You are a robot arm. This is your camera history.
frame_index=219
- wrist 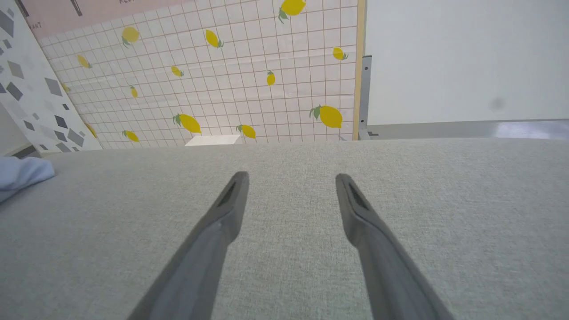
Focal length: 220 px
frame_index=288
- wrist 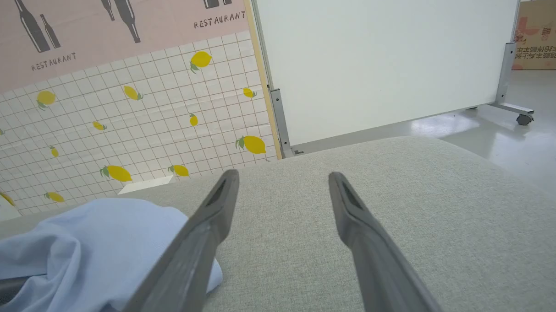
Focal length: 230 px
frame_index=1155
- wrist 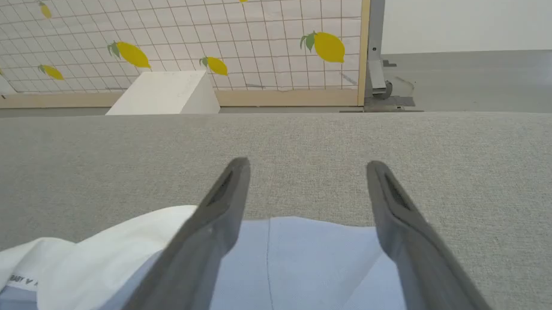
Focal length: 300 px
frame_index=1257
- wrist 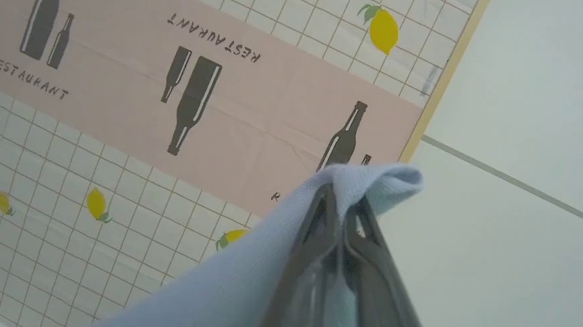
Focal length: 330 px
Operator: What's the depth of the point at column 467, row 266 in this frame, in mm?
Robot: 730
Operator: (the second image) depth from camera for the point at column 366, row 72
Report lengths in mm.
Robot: 1025
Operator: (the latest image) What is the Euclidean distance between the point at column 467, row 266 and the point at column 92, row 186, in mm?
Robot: 814
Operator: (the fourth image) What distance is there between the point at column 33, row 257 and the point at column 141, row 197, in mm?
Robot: 257
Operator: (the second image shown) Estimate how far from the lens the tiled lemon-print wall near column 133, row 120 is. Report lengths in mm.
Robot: 858
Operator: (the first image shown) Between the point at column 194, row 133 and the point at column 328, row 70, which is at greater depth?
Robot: point at column 194, row 133
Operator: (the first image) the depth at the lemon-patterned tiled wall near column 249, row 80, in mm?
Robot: 793
